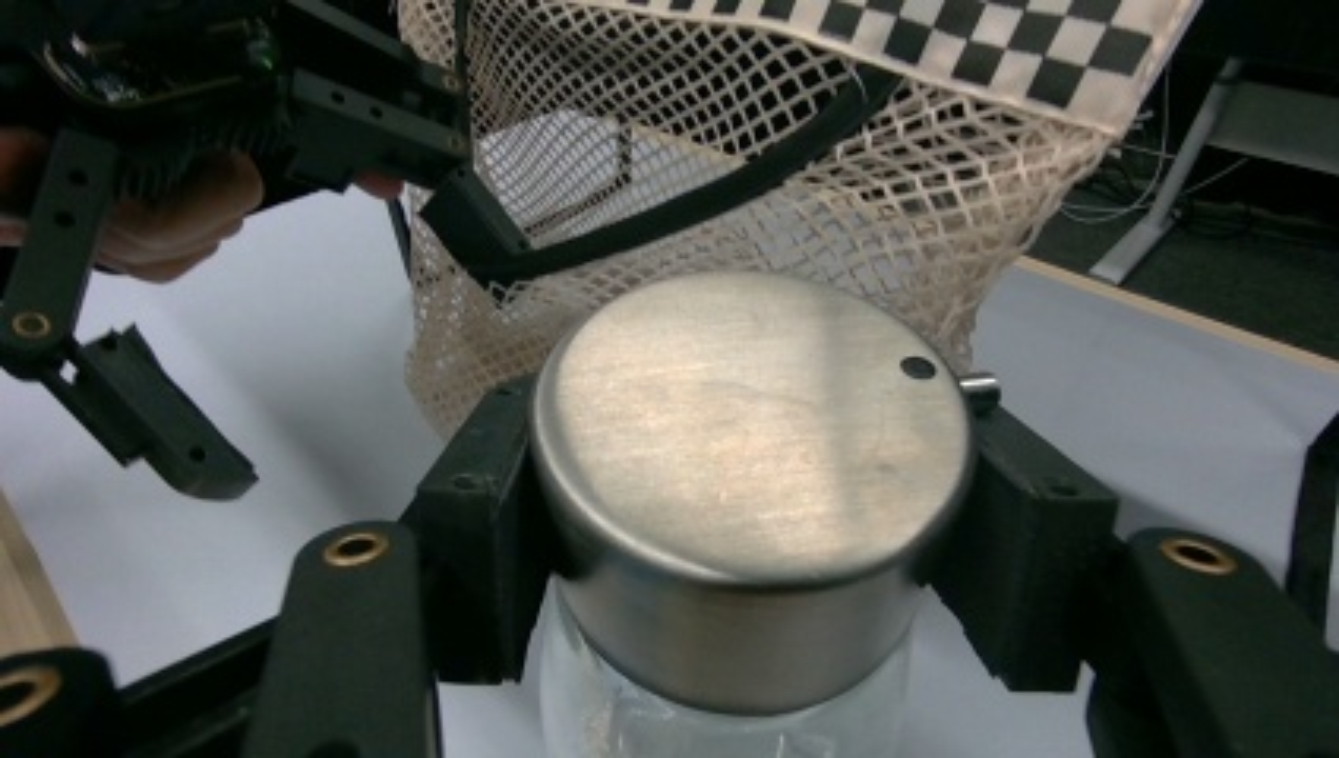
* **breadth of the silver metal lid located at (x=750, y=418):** 4.1 cm
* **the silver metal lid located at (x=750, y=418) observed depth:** 7.2 cm
